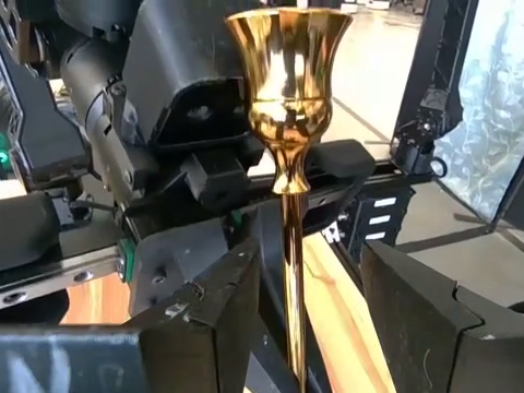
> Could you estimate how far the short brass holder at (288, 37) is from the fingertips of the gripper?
~6.4 centimetres.
